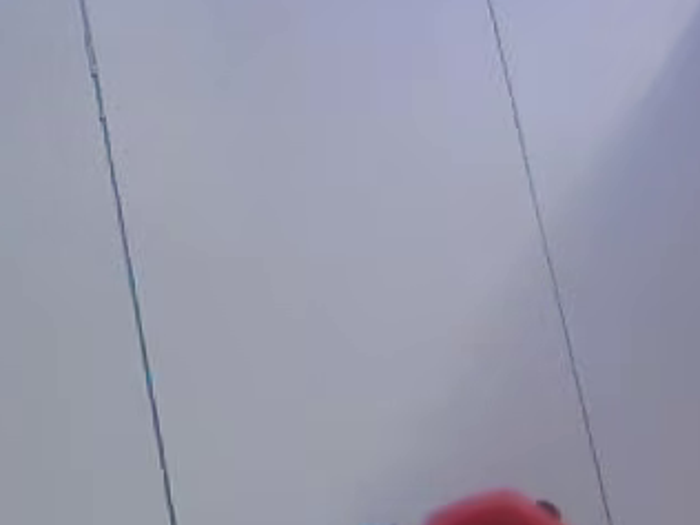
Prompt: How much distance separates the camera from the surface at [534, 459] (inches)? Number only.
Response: 38.4

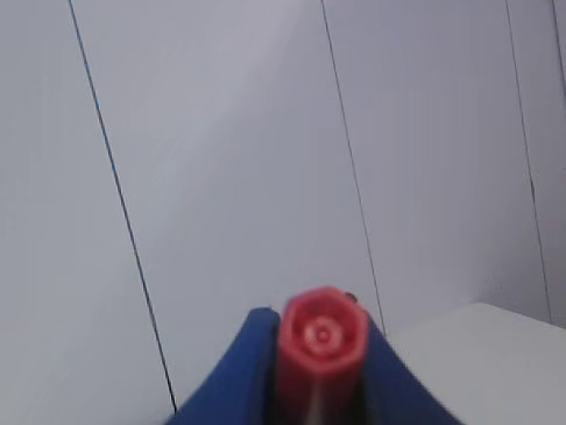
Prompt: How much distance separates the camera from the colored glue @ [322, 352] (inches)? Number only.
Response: 3.0

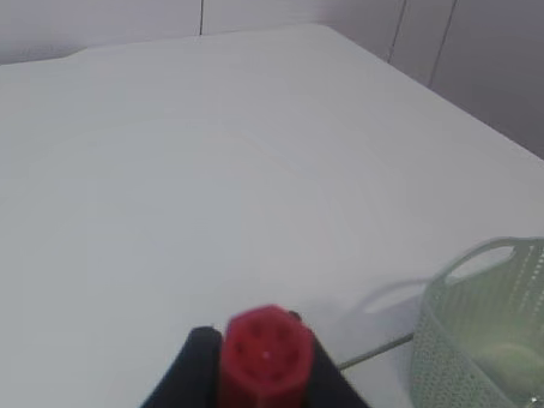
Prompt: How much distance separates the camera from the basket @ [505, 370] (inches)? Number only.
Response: 17.3

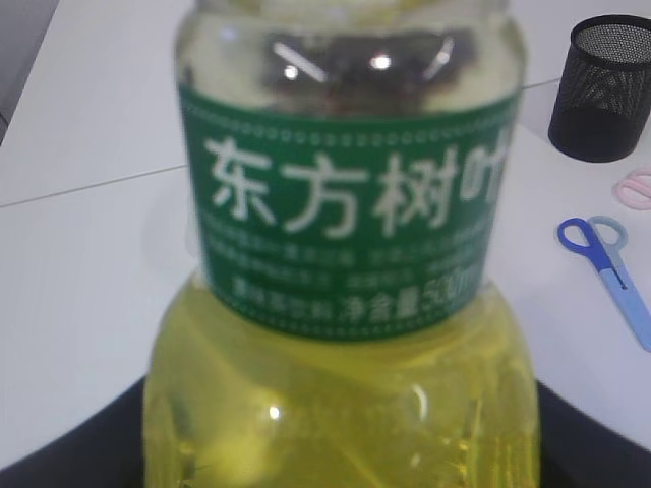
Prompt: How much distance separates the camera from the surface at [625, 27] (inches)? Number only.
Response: 17.3

